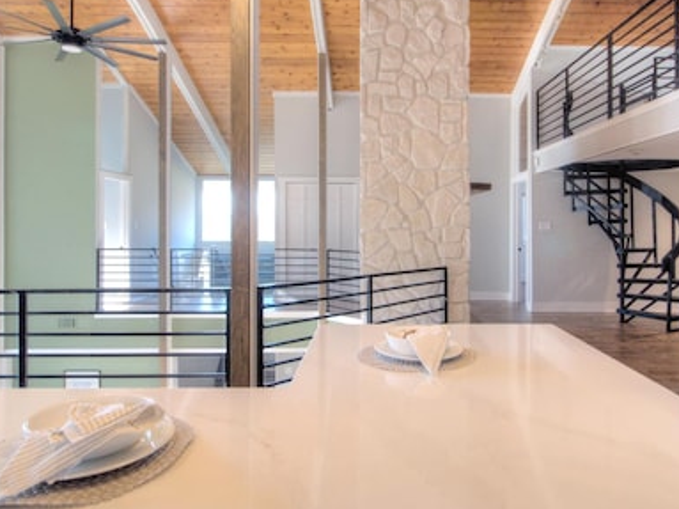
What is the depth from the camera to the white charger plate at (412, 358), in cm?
132.5
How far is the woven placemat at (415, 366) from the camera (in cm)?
132.2
